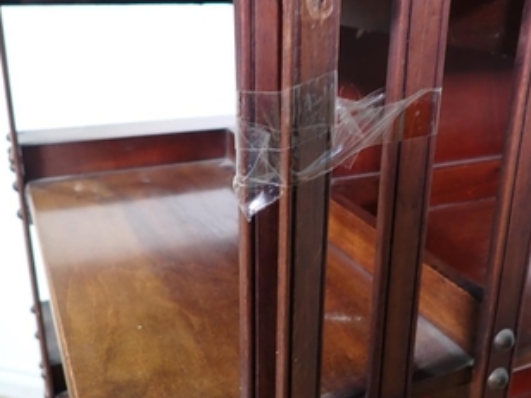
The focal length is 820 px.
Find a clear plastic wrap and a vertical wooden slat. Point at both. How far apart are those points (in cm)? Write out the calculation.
Clear plastic wrap: pixel (316, 135), depth: about 41.2 cm
Vertical wooden slat: pixel (266, 219), depth: about 42.5 cm
Gap across the image: about 5.1 cm
Depth gap = 42.5 - 41.2 = 1.3 cm
Total distance = sqrt(gap across the image^2 + depth gap^2) = sqrt(5.1^2 + 1.3^2) = 5.3 cm
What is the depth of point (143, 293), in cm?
63.2
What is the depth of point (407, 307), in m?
0.489
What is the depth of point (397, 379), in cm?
50.8
